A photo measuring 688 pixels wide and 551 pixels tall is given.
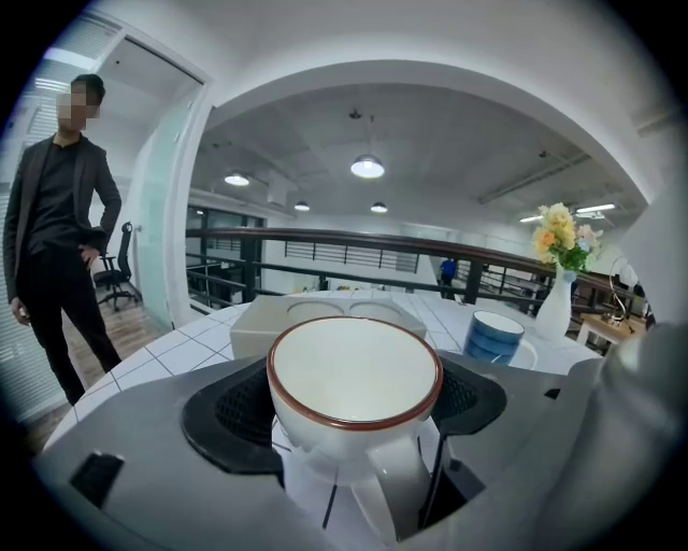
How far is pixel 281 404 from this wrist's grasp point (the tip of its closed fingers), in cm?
6.1

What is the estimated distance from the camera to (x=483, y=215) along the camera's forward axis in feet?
15.236

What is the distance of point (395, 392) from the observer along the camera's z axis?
74mm

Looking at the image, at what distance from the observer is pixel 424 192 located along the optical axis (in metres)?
4.744

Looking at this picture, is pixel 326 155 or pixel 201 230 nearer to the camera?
pixel 201 230

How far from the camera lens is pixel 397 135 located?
100.49 inches

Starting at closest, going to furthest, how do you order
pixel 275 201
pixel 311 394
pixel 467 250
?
pixel 311 394
pixel 467 250
pixel 275 201

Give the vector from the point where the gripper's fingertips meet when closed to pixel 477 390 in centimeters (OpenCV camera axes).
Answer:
(6.3, 0.9, -4.6)

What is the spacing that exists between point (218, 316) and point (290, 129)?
12.257 ft

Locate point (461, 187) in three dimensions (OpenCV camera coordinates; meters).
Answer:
(3.665, -2.829, 4.273)

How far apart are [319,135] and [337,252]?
4012mm

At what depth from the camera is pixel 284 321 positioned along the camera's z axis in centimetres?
18.3

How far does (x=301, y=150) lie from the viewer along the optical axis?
10.421 ft

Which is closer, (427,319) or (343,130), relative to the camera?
(427,319)

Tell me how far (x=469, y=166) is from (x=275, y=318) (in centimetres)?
507.8

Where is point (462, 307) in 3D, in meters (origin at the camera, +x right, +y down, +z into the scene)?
(0.408, 0.115, 0.507)

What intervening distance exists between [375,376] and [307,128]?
3.792m

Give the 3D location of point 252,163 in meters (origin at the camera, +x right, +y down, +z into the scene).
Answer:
(-2.437, -2.843, 3.292)

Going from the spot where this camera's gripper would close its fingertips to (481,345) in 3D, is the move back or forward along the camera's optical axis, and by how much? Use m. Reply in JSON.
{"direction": "forward", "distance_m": 0.051}

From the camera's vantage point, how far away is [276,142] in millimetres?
2804

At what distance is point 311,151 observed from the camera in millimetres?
3253

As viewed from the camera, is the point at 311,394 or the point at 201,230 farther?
the point at 201,230

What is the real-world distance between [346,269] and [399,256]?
206.0 cm

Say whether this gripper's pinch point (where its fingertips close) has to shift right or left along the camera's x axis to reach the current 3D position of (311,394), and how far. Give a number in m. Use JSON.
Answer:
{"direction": "left", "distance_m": 0.027}

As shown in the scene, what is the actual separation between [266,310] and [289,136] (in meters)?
3.949

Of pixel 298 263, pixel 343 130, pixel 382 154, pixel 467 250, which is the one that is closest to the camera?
pixel 467 250

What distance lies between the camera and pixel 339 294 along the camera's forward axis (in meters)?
0.517
